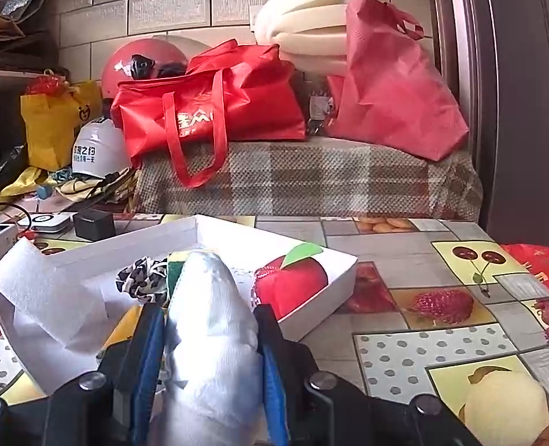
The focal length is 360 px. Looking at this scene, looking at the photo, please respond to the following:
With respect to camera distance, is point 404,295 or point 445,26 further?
point 445,26

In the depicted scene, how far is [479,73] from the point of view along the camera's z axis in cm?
67.1

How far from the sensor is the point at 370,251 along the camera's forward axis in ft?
1.574

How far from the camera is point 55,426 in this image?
0.169ft

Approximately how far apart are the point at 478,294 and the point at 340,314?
0.584ft

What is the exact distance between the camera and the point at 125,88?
714 millimetres

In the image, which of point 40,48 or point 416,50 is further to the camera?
point 40,48

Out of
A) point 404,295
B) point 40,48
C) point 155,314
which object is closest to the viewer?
point 155,314

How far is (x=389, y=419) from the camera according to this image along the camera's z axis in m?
0.071

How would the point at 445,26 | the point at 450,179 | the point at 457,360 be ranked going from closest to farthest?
the point at 457,360, the point at 450,179, the point at 445,26

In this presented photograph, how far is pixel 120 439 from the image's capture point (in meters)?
0.058

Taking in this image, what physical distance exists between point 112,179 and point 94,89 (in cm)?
34.2

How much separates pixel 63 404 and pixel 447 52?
0.977 metres

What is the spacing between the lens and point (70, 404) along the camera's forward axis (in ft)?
0.193

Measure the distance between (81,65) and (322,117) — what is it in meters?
0.812

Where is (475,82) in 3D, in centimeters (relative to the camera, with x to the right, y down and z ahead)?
(48.3, -31.5, 69.0)

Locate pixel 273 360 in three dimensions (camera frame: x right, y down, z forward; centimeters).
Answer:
(0.1, 3.6, 8.9)

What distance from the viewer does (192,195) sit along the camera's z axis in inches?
29.28

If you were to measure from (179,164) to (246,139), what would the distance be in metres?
0.145

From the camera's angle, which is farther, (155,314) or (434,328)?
(434,328)

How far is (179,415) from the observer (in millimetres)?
77

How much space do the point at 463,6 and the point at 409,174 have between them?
18.16 inches

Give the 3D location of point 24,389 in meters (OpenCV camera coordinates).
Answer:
(-0.178, 0.127, 0.195)
